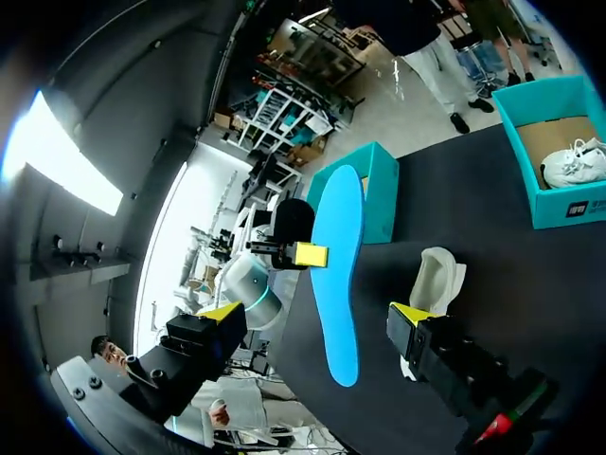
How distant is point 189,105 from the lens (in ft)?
9.988

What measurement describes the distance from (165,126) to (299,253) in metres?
5.080

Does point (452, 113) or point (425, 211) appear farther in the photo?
point (452, 113)

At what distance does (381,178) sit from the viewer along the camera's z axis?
1.839 ft

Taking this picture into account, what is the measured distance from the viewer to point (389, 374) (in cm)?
38.5

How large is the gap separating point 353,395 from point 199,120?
5425 mm

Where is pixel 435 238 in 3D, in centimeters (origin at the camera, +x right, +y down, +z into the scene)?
(29.8, 1.3, 44.5)

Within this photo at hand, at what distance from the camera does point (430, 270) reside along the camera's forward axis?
375mm

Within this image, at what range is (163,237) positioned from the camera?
3.548 meters

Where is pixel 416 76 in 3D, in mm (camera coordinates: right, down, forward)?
(1397, -2237, 1917)

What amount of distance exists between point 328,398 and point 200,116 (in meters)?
5.260

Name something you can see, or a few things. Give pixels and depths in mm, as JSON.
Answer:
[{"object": "insole", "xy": [341, 275], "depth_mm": 191}, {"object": "shoe", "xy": [436, 279], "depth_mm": 377}]

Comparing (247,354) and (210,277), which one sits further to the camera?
(210,277)

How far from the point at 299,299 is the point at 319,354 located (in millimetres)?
291

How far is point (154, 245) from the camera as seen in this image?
3.398m

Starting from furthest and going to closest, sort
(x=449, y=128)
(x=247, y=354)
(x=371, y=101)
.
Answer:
(x=371, y=101), (x=247, y=354), (x=449, y=128)

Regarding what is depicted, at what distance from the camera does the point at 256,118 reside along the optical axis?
335.6 centimetres

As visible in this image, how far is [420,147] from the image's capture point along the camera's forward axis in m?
1.564
